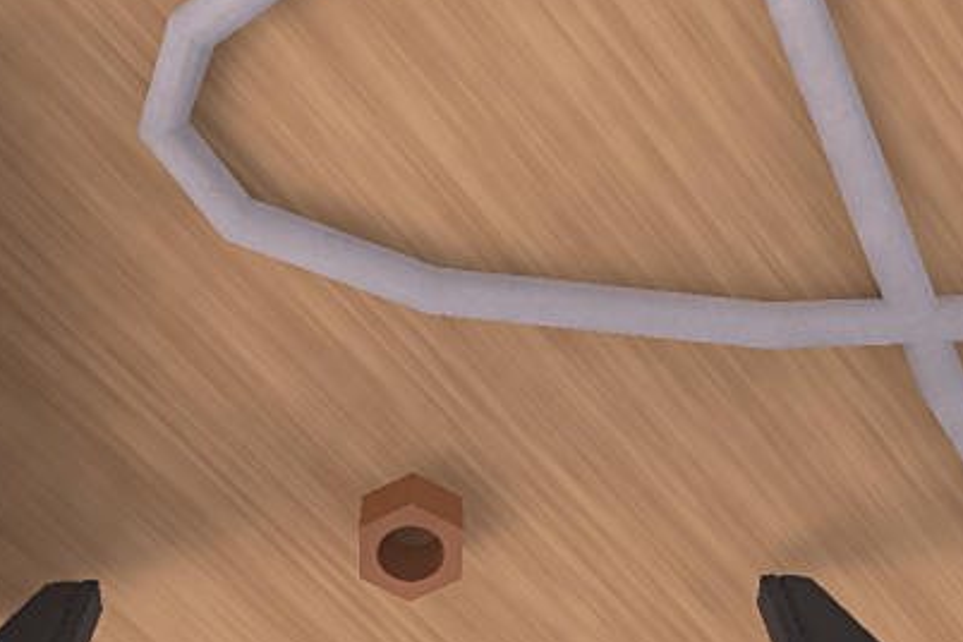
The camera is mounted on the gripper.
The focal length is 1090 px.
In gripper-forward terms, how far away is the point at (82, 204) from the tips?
0.5 cm.
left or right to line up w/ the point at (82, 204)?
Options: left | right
left
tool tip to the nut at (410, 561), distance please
0.5 cm.
